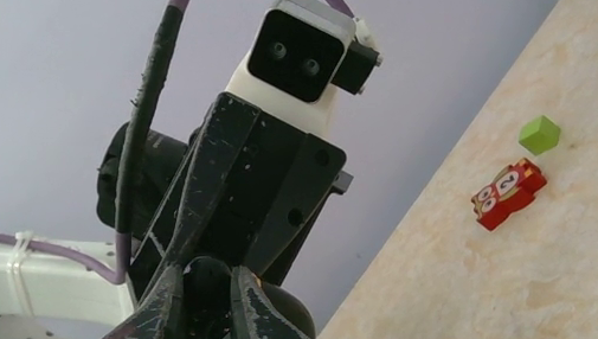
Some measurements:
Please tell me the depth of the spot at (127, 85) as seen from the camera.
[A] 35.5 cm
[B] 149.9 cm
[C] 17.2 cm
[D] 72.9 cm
D
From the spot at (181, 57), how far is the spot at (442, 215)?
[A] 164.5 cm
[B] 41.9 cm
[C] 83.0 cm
B
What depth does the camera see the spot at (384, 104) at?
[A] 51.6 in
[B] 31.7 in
B
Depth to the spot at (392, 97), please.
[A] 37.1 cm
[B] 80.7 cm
B
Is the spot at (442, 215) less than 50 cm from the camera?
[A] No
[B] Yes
A
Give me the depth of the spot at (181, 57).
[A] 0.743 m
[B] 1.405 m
A
